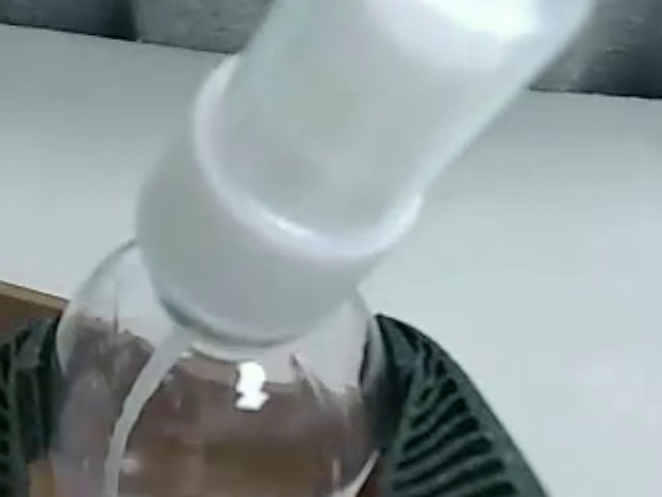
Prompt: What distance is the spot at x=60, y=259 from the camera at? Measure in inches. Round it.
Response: approx. 14 inches

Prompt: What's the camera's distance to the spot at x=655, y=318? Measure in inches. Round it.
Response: approx. 13 inches

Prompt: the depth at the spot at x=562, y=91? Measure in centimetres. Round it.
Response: approx. 43 centimetres

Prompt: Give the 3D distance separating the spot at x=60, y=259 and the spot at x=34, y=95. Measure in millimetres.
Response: approx. 120 millimetres

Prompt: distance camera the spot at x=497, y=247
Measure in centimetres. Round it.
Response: approx. 36 centimetres

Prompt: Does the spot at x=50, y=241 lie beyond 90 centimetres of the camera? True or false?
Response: false

